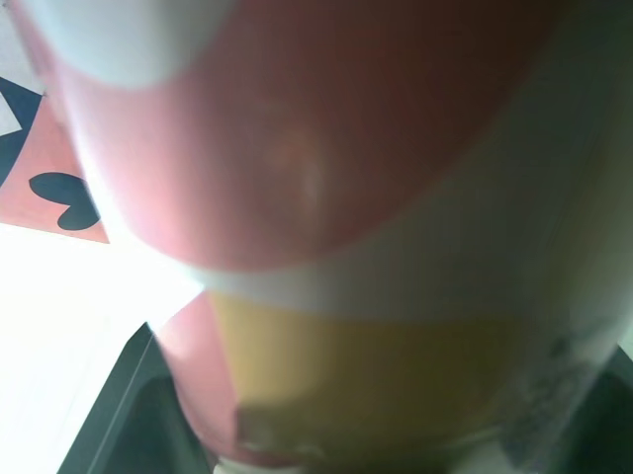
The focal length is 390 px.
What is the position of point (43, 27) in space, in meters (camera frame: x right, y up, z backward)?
(-0.043, 0.033, -0.060)

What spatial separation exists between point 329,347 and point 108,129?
0.157 ft

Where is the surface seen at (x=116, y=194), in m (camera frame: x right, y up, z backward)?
(-0.034, 0.007, -0.065)

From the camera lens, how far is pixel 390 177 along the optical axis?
0.051m

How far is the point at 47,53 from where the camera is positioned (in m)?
0.064

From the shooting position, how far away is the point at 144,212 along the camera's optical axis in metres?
0.060

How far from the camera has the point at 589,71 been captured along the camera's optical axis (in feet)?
0.162

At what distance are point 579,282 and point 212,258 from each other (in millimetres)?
58

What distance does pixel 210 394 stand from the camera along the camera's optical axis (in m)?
0.064

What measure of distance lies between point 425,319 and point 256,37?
0.042m

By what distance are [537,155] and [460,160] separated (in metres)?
0.011

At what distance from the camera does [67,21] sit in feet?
0.188

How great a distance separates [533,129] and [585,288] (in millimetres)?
31

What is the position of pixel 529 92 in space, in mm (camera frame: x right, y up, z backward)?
(27, 18, -49)

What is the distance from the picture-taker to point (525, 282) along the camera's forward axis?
54mm

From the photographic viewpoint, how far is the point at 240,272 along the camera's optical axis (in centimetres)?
5.5

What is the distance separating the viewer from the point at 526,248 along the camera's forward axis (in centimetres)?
5.3
